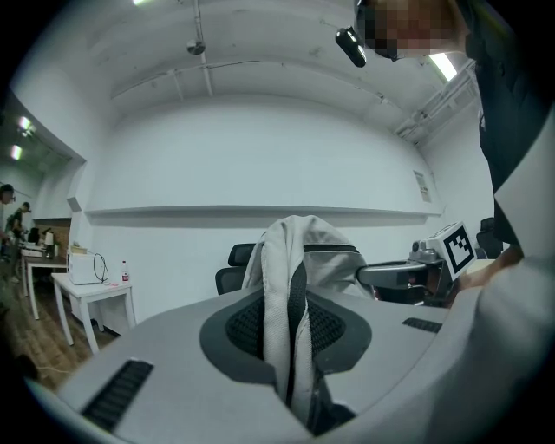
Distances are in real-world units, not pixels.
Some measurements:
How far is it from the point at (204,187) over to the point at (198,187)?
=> about 5.3 cm
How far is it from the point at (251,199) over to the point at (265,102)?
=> about 131.7 cm
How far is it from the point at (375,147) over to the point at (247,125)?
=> about 166.6 cm
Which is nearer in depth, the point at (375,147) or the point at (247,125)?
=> the point at (247,125)
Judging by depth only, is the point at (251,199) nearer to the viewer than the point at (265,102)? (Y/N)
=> Y
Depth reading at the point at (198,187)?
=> about 93.9 cm
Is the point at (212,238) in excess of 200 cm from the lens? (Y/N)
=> N
